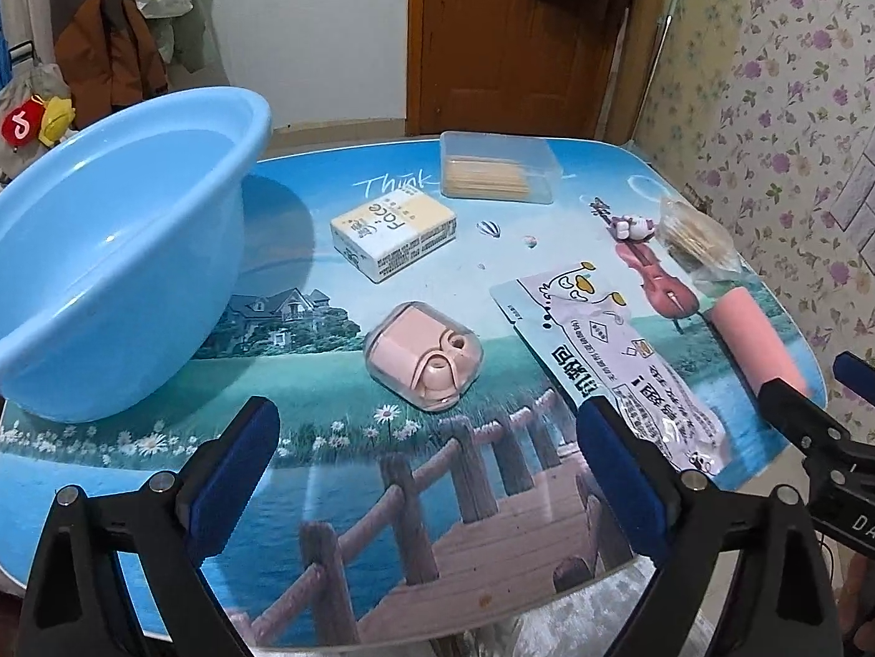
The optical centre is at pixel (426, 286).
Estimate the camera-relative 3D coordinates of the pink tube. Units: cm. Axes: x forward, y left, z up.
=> (17.3, -18.5, -1.7)
